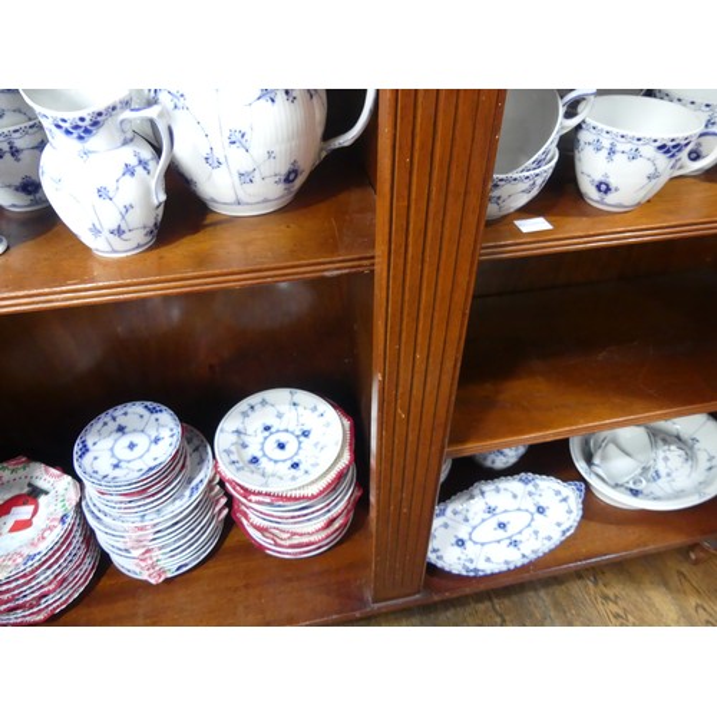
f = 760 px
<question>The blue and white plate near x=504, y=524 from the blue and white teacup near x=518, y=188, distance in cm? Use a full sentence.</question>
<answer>A straight line from the blue and white plate near x=504, y=524 to the blue and white teacup near x=518, y=188 would be 55.3 centimeters long.</answer>
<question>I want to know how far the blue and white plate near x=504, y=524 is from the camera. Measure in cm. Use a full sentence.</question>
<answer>The estimated depth of the blue and white plate near x=504, y=524 from the camera is 105.6 centimeters.</answer>
